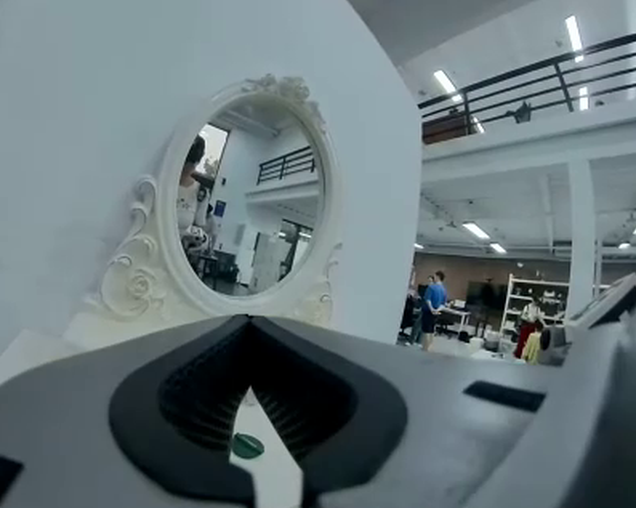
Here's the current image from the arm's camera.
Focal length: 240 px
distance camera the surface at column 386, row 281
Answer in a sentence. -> The surface at column 386, row 281 appears at a camera distance of 108.6 cm.
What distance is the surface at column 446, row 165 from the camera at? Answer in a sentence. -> From where the picture was taken, the surface at column 446, row 165 is about 305.1 cm away.
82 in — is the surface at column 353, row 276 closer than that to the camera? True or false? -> true
